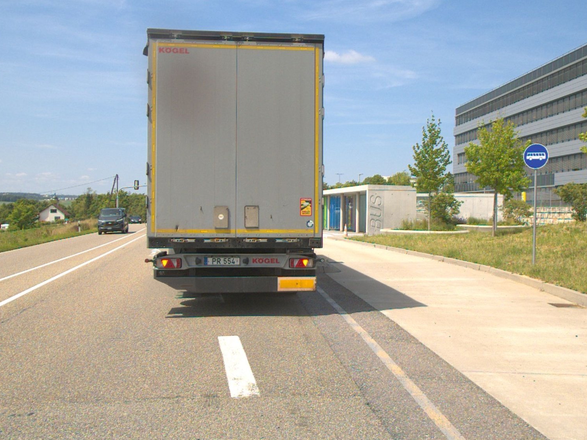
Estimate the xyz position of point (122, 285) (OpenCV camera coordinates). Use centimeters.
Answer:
(-356, 131, 1315)

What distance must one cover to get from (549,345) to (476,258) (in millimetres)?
11058

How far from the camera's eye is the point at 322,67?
355 inches

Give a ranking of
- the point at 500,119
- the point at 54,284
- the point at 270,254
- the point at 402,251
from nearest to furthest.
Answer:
the point at 270,254 → the point at 54,284 → the point at 402,251 → the point at 500,119

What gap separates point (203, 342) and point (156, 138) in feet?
9.79

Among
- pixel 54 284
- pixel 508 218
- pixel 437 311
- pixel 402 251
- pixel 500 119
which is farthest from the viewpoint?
pixel 508 218

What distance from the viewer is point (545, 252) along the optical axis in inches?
690

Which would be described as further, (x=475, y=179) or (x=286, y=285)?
(x=475, y=179)

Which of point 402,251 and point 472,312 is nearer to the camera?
point 472,312

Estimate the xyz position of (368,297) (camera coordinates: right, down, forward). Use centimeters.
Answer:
(135, 134, 1140)

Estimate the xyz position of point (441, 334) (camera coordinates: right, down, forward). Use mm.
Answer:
(1843, 1361, 7889)

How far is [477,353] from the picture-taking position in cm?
689

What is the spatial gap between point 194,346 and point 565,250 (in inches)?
508

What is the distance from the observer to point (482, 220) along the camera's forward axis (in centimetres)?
4558

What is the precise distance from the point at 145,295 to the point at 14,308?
2.28 m

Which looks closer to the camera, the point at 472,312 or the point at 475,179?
the point at 472,312

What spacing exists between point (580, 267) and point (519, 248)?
524cm

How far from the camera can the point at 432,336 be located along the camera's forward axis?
309 inches

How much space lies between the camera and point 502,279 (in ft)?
48.0

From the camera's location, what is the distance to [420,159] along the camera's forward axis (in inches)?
1338

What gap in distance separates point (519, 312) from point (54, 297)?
798cm

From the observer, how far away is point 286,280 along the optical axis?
912cm

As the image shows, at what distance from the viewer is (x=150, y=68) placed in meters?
8.45
